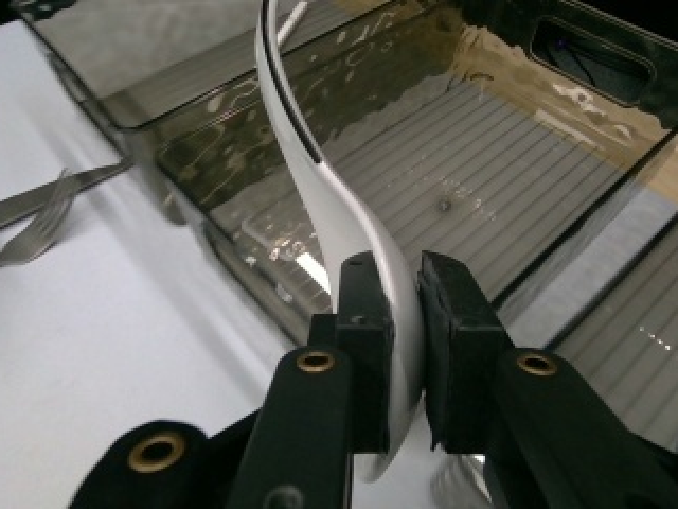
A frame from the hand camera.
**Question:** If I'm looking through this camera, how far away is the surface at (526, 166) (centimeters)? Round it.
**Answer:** about 30 cm

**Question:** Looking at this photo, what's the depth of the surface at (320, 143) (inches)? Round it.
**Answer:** about 12 in

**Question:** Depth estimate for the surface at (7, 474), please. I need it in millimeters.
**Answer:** about 207 mm

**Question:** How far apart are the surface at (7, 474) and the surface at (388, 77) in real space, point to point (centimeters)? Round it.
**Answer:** about 30 cm

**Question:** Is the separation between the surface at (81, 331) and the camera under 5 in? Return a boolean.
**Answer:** false

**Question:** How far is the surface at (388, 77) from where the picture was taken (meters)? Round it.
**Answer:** about 0.31 m

